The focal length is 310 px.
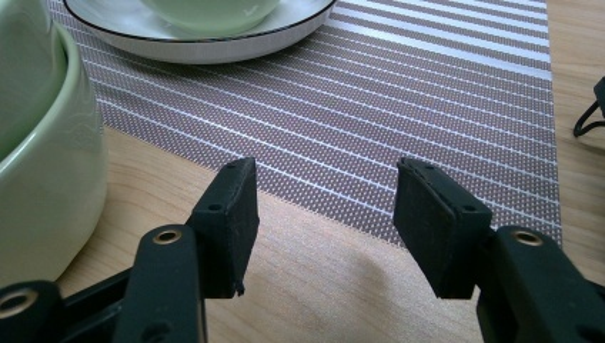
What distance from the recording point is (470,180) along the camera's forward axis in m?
0.143

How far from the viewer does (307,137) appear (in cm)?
15.9

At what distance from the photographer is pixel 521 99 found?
0.181 metres

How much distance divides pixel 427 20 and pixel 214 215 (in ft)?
0.797

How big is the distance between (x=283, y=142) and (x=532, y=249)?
0.374ft

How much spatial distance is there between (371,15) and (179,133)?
17.9cm

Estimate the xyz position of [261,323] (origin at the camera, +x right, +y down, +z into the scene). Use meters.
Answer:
(-0.013, 0.052, 0.105)

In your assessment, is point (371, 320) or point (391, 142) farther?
point (391, 142)

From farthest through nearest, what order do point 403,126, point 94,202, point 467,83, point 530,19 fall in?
1. point 530,19
2. point 467,83
3. point 403,126
4. point 94,202

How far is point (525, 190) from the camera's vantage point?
0.140 meters

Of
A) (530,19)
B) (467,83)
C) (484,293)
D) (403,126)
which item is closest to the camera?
(484,293)

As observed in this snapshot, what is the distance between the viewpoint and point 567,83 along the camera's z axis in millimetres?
192

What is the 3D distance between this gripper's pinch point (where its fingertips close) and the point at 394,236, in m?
0.037

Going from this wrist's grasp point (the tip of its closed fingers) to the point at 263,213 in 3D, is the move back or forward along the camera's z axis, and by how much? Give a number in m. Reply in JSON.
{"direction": "forward", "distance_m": 0.019}

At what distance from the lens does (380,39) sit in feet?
0.722

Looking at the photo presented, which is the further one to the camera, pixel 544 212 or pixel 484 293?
pixel 544 212

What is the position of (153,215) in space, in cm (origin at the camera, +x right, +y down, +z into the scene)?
(-6.2, 1.8, 13.0)

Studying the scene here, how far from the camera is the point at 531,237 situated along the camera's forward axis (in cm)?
6.7

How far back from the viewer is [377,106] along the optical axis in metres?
0.175

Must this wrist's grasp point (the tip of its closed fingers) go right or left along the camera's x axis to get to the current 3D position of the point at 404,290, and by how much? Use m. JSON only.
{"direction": "right", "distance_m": 0.029}

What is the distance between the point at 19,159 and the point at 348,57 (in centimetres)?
18.2

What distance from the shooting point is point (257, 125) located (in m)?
0.164

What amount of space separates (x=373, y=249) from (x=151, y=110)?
136 millimetres

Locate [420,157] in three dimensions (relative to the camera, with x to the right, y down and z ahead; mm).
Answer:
(59, -7, 152)

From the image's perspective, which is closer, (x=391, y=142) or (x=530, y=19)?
(x=391, y=142)

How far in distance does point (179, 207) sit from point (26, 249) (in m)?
0.055

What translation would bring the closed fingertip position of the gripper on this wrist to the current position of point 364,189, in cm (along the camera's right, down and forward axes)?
(2.0, -0.1, 2.8)
